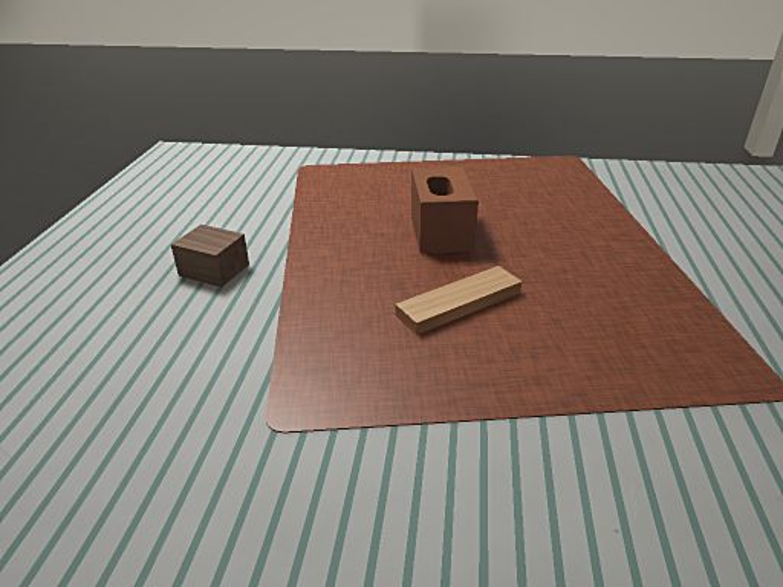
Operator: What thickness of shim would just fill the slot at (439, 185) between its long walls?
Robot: 2 cm
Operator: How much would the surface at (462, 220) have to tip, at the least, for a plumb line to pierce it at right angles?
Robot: 90°
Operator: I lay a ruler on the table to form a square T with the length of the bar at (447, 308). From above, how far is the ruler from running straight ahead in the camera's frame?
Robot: 32°
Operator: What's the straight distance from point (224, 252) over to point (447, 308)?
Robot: 15 cm
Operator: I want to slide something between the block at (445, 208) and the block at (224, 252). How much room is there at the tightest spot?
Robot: 12 cm
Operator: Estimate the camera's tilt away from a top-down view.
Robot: 56°
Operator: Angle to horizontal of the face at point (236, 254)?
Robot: 90°
